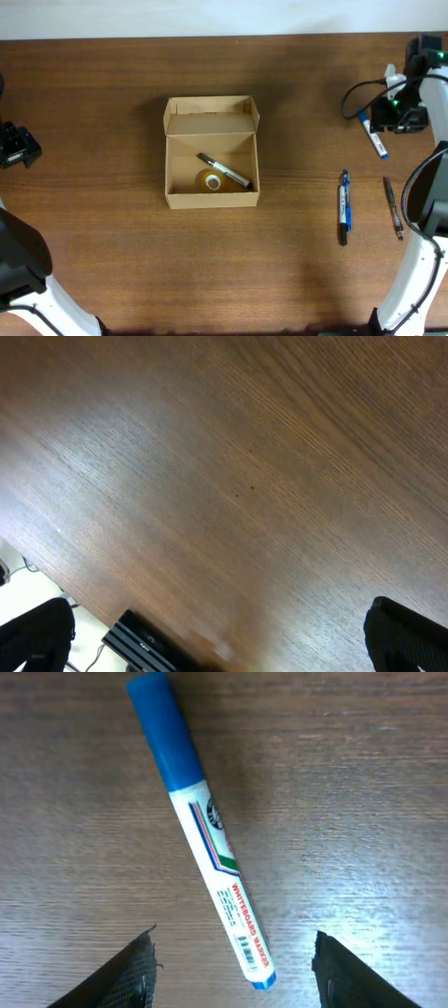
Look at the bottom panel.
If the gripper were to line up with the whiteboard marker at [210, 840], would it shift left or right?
Left.

